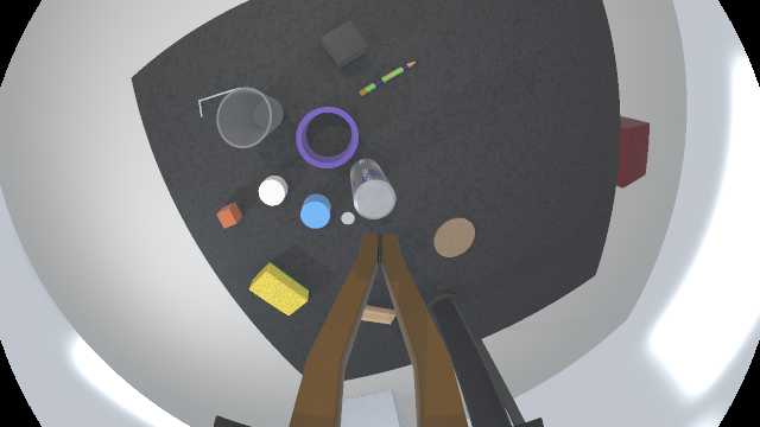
**Question:** How far should the end effector advance along its axis to be level with the cylinder located at <316, 211> in centimetres? Number only.
**Answer:** 20.6

**Question:** If we only count the gripper's forward direction, how far is the cap located at <273, 190> from the fingertips in centimetres? Number only.
**Answer:** 21.3

**Question:** How long is a straight line from the fingertips to the cup in centimetres? Number only.
**Answer:** 31.1

**Question:** With 50 centimetres more along my pointing direction, would I still be short of the pencil?
**Answer:** No.

**Question:** Closer to the jaws, the roll of tape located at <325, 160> or is it the coin located at <347, 217>?
**Answer:** roll of tape

